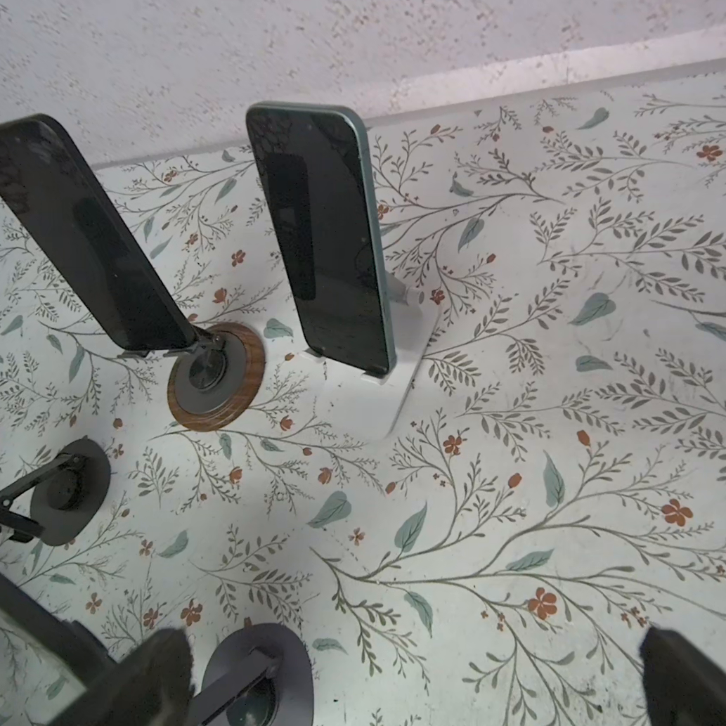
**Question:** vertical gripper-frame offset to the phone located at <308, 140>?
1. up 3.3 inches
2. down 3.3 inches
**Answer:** 1.

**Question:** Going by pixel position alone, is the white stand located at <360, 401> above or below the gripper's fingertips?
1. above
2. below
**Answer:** 1.

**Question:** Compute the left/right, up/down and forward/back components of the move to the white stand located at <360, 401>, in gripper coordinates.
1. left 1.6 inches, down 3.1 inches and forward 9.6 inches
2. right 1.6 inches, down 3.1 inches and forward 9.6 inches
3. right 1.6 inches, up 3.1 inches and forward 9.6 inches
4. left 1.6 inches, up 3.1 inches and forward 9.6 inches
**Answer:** 1.

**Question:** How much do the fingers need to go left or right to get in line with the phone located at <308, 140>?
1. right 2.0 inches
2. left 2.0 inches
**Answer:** 2.

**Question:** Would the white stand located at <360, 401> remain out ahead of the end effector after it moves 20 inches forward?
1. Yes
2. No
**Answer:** 2.

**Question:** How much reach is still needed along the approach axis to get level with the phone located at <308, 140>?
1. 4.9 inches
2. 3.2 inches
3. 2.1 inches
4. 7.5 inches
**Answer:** 4.

